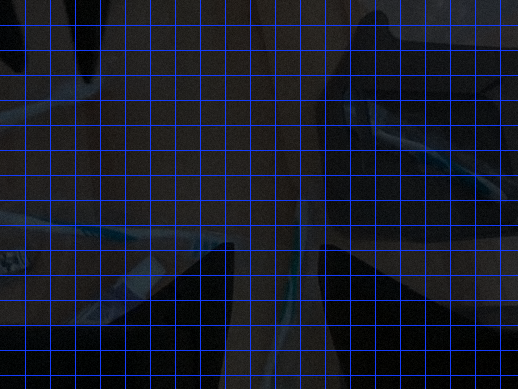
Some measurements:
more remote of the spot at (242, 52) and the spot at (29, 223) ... The spot at (242, 52)
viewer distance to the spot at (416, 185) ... 11 inches
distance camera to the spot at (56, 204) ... 9 inches
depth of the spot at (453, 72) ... 11 inches
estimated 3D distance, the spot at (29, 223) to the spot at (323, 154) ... 8 inches
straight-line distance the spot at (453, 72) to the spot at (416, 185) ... 4 inches
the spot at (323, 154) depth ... 10 inches
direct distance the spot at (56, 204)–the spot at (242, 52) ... 7 inches
